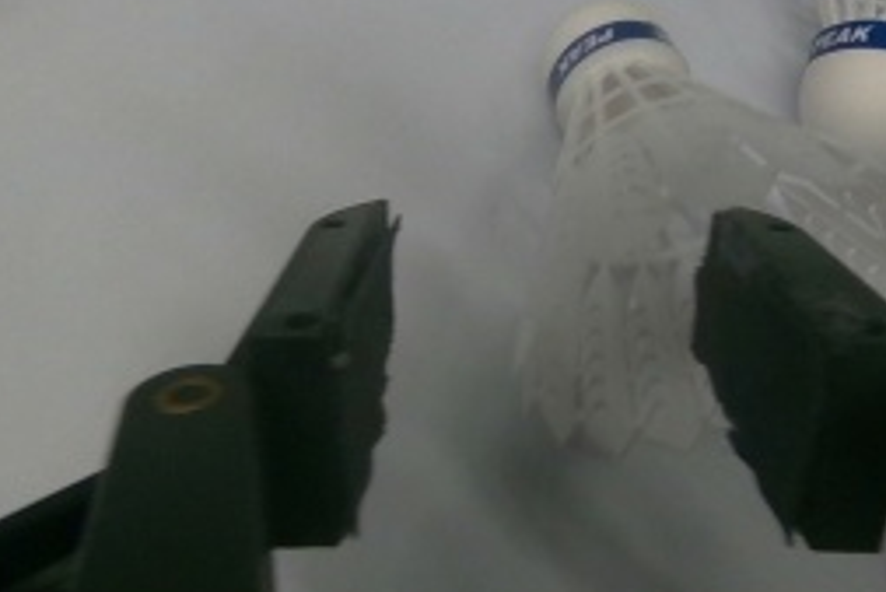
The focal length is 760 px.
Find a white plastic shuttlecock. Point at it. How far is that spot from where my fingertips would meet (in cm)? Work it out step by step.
Where the fingertips would meet: pixel (531, 267), depth ≈ 11.2 cm
White plastic shuttlecock: pixel (677, 155), depth ≈ 12.1 cm
Forward = object depth - fingertip depth = 12.1 - 11.2 = 0.9 cm
Right of the fingertips ≈ 2.4 cm
Down from the fingertips ≈ -1.7 cm
Straight-line distance = √(forward² + right² + down²) = √(0.9² + 2.4² + (-1.7)²) = 3.1 cm
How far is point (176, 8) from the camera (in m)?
0.171
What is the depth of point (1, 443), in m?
0.127
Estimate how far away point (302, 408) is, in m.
0.071
